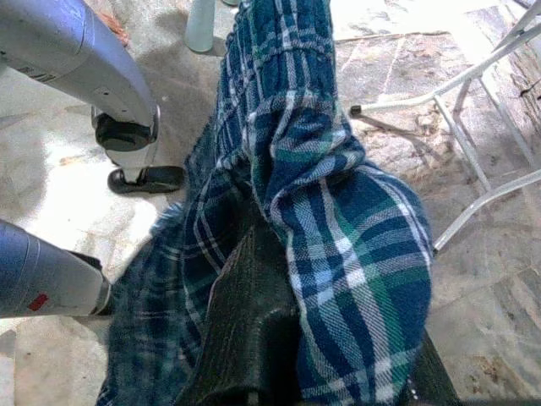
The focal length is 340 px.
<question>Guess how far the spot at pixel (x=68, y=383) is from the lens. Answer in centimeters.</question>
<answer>About 70 cm from the camera.</answer>
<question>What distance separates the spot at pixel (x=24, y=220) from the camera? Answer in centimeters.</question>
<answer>Close to 78 cm.</answer>
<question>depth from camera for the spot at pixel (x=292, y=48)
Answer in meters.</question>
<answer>Roughly 0.08 m from the viewpoint.</answer>
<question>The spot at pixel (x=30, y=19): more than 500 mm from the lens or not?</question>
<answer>No</answer>
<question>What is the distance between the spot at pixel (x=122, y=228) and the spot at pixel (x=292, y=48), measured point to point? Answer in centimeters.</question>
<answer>Around 82 cm.</answer>
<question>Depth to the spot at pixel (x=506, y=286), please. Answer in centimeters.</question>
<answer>That's 100 cm.</answer>
